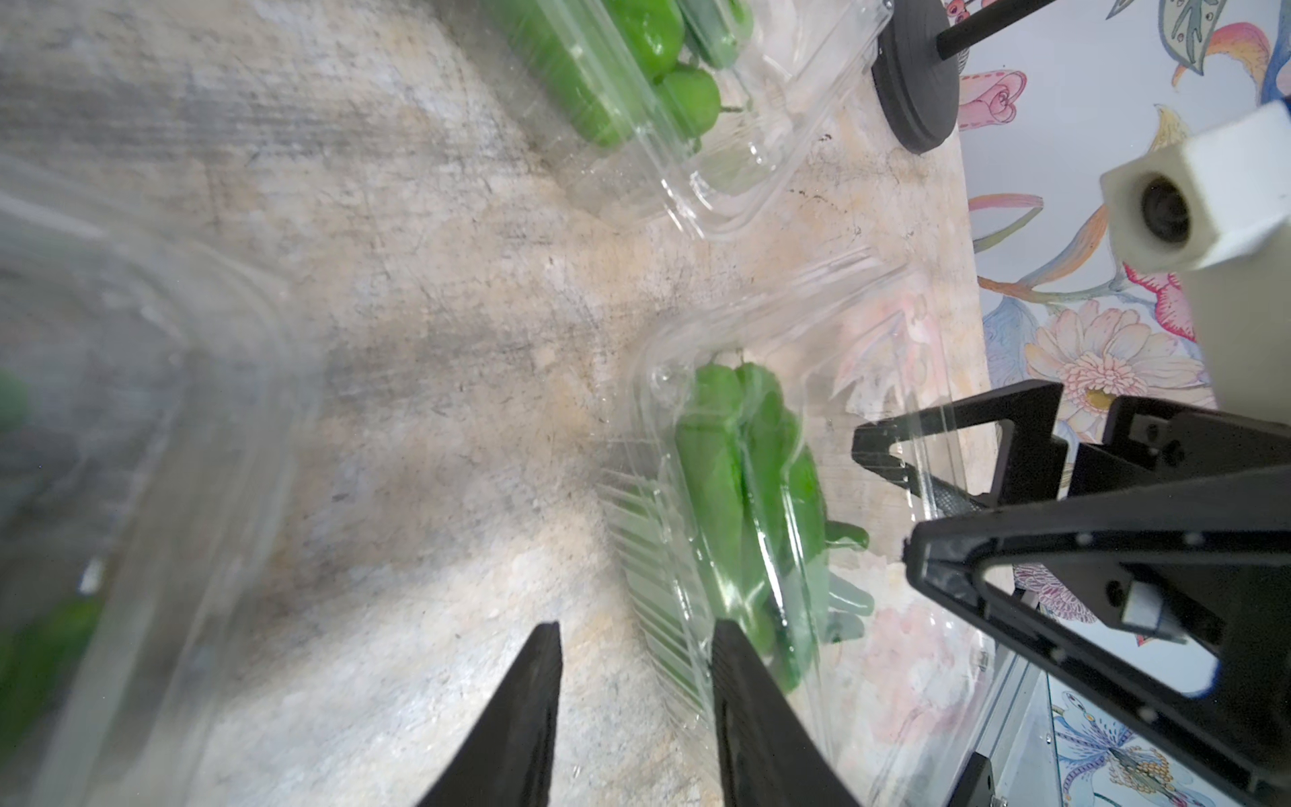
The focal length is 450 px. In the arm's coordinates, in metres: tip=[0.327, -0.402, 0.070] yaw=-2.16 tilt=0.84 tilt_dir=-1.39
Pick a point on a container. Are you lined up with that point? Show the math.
Container: at (159, 399)
Going straight down, the gripper lands at: (526, 581)
Error right in the picture ~ -0.081 m
Error up in the picture ~ 0.049 m
Picture right, in the arm's axes = (cos(yaw), sin(yaw)) = (cos(-2.16), sin(-2.16)) = (-0.556, -0.831)
Picture up, in the arm's axes = (-sin(yaw), cos(yaw)) = (0.831, -0.556)
Move = error right * picture right + error up * picture up = -0.081 * (-0.556, -0.831) + 0.049 * (0.831, -0.556) = (0.086, 0.040) m
Goal = tip + move = (0.327, -0.402) + (0.086, 0.040) = (0.413, -0.362) m
Distance to move = sqrt(0.086**2 + 0.040**2) = 0.095 m
Lined up (within 0.02 m)? 0.095 >= 0.02, so no
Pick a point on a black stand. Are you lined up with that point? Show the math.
Black stand: at (921, 43)
Going straight down, the gripper lands at: (526, 581)
Error right in the picture ~ 0.263 m
Error up in the picture ~ 0.284 m
Picture right, in the arm's axes = (cos(yaw), sin(yaw)) = (cos(-2.16), sin(-2.16)) = (-0.556, -0.831)
Picture up, in the arm's axes = (-sin(yaw), cos(yaw)) = (0.831, -0.556)
Move = error right * picture right + error up * picture up = 0.263 * (-0.556, -0.831) + 0.284 * (0.831, -0.556) = (0.090, -0.376) m
Goal = tip + move = (0.327, -0.402) + (0.090, -0.376) = (0.417, -0.778) m
Distance to move = sqrt(0.090**2 + (-0.376)**2) = 0.387 m
Lined up (within 0.02 m)? 0.387 >= 0.02, so no
